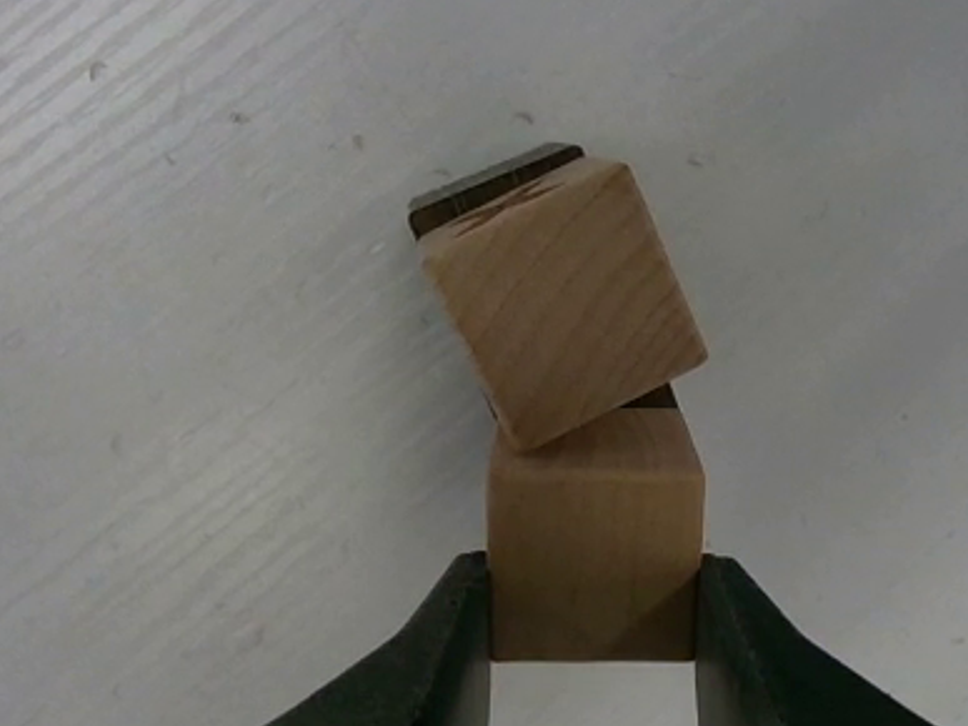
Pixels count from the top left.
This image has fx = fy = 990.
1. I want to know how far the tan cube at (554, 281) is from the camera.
The camera sees the tan cube at (554, 281) at a depth of 13 centimeters.
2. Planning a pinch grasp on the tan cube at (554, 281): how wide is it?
For the tan cube at (554, 281), the width is 3 centimeters.
